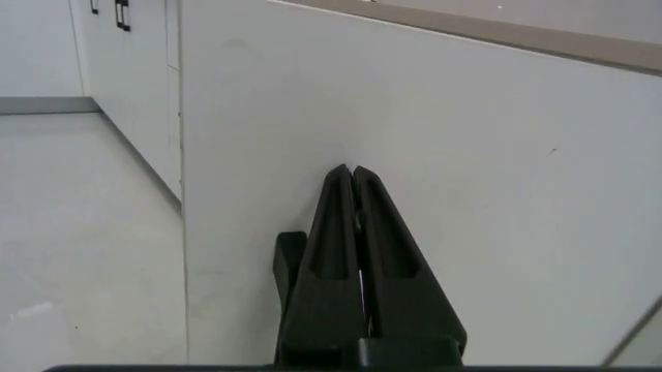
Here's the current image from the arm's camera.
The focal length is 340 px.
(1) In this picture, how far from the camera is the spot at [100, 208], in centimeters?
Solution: Approximately 122.8cm.
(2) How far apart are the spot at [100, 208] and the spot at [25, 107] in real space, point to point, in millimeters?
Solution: Roughly 890mm in a straight line.
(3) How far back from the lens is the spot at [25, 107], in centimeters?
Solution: 162.1cm, roughly.
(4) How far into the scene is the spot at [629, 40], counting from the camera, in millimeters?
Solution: I'd say 265mm.
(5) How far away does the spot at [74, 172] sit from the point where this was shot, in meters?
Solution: Maybe 1.417m.
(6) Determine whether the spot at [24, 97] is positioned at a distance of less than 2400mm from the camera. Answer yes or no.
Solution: Yes
